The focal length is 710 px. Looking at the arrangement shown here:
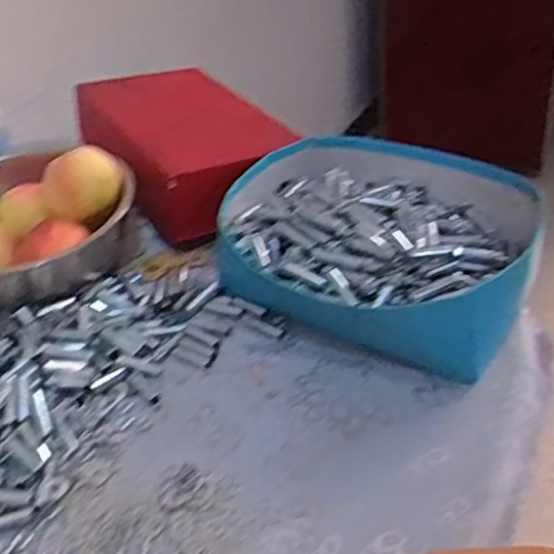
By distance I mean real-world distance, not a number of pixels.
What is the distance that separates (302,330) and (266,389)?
76mm

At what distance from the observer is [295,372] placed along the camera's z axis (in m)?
0.659

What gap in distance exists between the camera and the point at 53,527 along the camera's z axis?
0.542 meters

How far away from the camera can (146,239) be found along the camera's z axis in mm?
864

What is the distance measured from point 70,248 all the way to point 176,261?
0.382 feet

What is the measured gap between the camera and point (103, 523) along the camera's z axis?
1.772ft

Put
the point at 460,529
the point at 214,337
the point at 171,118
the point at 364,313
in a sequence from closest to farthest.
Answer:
the point at 460,529 → the point at 364,313 → the point at 214,337 → the point at 171,118

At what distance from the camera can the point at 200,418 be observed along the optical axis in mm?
626

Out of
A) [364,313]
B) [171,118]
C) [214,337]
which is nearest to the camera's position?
[364,313]

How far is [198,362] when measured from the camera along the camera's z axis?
0.671 meters

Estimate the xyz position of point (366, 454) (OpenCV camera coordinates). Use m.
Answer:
(0.073, 0.145, 0.574)

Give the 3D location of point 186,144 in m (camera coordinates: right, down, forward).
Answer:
(-0.114, -0.167, 0.900)

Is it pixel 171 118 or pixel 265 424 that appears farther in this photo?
pixel 171 118

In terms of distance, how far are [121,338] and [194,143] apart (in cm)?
31.4

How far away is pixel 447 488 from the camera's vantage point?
0.540 metres

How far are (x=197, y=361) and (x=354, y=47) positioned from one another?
1.986m

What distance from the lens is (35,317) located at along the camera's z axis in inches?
27.27

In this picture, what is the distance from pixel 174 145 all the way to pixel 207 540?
1.734 ft

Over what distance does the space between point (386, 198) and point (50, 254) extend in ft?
1.127

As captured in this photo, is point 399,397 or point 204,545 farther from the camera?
point 399,397

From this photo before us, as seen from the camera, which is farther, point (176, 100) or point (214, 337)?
point (176, 100)

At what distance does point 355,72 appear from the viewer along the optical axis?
250.6 cm

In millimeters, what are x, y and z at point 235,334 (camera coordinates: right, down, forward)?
(-41, 57, 696)
